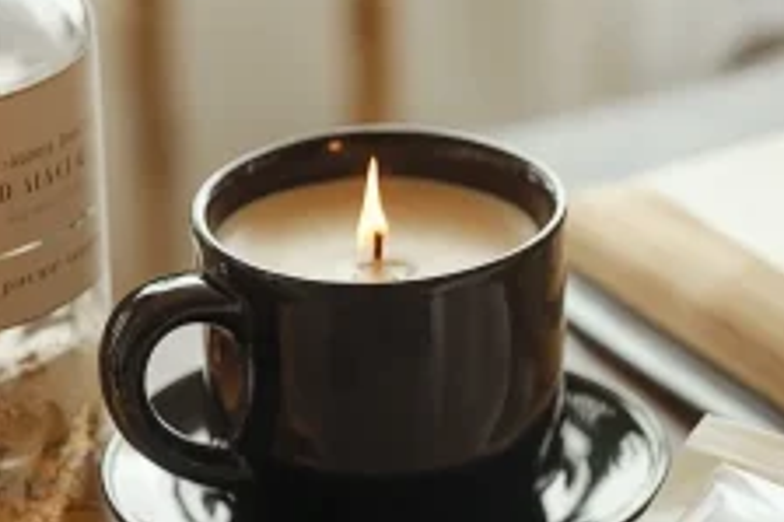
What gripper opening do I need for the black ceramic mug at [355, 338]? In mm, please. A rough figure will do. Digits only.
89
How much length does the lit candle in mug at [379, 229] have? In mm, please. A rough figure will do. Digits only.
80
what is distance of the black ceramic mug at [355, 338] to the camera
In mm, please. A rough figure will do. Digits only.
1173
